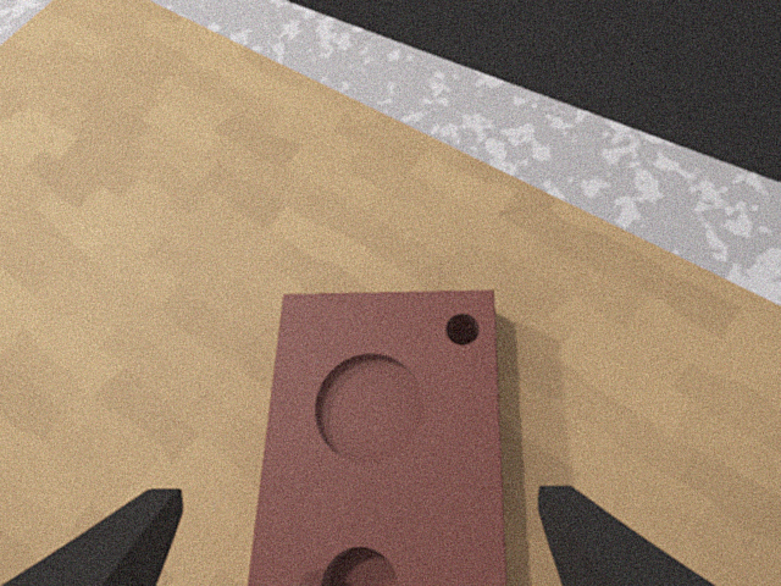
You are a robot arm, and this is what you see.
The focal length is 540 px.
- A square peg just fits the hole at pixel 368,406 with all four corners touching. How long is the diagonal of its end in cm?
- 3.3 cm.
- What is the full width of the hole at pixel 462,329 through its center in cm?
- 1.1 cm.
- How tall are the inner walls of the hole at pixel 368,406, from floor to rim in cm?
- 0.4 cm.
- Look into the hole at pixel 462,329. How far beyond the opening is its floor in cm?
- 1.4 cm.
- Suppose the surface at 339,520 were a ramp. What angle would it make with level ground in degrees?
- 0°.
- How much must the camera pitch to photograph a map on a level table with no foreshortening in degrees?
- 25°.
